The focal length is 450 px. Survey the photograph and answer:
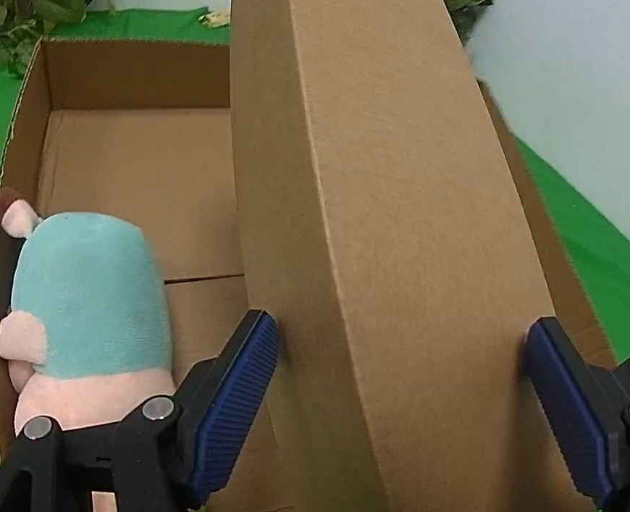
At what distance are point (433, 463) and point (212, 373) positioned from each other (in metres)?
0.053

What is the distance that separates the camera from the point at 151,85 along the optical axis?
0.339m

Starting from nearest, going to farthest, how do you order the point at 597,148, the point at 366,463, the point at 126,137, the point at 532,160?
the point at 366,463 → the point at 126,137 → the point at 597,148 → the point at 532,160

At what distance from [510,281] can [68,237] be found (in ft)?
0.656

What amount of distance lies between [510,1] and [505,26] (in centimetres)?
6.1

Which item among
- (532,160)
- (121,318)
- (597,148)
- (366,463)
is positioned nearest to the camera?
(366,463)

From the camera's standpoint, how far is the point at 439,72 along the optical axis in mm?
139

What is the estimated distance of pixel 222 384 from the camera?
9.1 centimetres

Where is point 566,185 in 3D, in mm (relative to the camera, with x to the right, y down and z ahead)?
(462, -125, 720)

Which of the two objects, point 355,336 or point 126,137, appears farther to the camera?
point 126,137

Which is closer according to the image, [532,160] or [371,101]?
[371,101]

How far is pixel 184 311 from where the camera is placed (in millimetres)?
296

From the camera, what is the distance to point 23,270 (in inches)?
7.26

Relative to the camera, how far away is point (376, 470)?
8.8cm

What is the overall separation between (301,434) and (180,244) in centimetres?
23.0

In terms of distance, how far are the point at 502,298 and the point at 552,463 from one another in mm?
51

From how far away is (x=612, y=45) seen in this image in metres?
0.592

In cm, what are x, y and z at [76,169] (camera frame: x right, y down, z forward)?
(-19.3, -6.1, 31.4)

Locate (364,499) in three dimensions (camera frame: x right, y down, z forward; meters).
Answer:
(0.009, 0.057, 0.092)

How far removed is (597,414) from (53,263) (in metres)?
0.218

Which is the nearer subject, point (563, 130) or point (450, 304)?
point (450, 304)

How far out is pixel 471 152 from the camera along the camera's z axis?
0.427ft

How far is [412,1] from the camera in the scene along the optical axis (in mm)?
150
